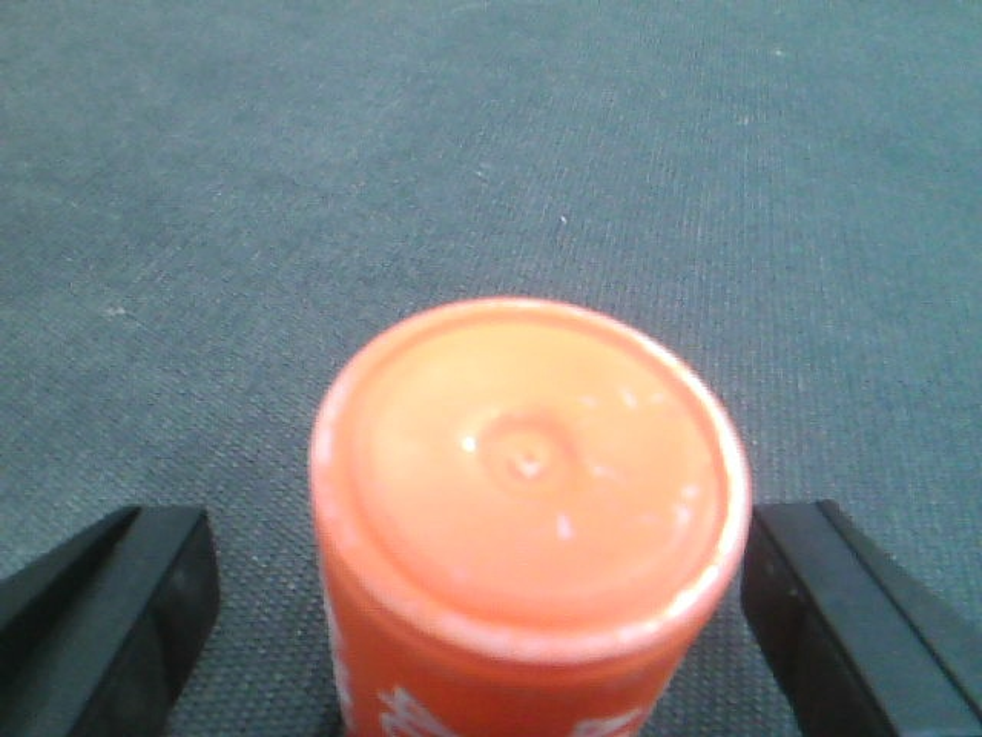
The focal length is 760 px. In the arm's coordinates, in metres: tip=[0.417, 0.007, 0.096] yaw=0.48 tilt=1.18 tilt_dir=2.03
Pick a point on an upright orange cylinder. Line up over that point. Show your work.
Upright orange cylinder: pixel (530, 478)
Spot straight below the gripper: (480, 526)
Gap right in the image ≈ 0.002 m
Gap up in the image ≈ -0.020 m, after correcting for the viewing angle (in raw pixels, the point is above the landing spot)
Image right, in the arm's axes = (cos(yaw), sin(yaw)) = (cos(0.48), sin(0.48)) = (0.887, 0.462)
Image up, in the arm's axes = (-sin(yaw), cos(yaw)) = (-0.462, 0.887)
Move = gap right · image right + gap up · image up = 0.002 · (0.887, 0.462) + (-0.020) · (-0.462, 0.887) = (0.011, -0.017) m
Goal = tip + move = (0.417, 0.007) + (0.011, -0.017) = (0.428, -0.010) m
Length of the move = √(0.011² + (-0.017)²) = 0.02025 m
Lined up before the move (within 0.02 m)? 0.02025 ≥ 0.02, so no
